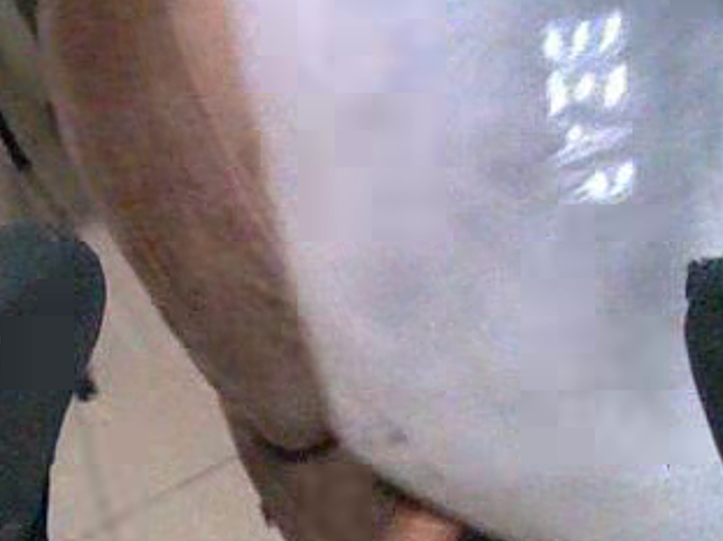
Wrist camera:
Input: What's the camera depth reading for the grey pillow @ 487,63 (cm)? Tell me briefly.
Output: 30.9 centimeters, roughly.
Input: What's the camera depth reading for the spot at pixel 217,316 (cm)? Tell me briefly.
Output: 52.2 centimeters, roughly.
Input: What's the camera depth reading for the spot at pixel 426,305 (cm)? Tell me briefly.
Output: 39.2 centimeters, roughly.
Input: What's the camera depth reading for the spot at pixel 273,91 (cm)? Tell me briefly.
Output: 38.9 centimeters, roughly.
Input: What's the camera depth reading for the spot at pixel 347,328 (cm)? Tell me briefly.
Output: 44.3 centimeters, roughly.
